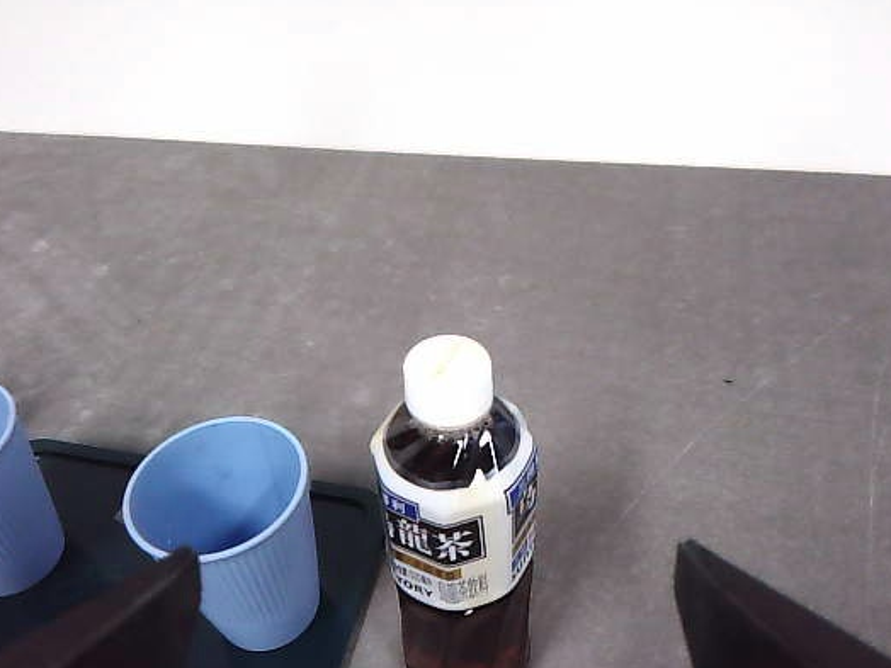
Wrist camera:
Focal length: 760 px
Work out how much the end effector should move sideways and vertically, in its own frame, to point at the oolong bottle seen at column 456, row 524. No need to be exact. 1 centimeter to the right, 7 centimeters down.
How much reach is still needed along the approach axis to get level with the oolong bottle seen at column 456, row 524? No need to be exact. Approx. 13 centimeters.
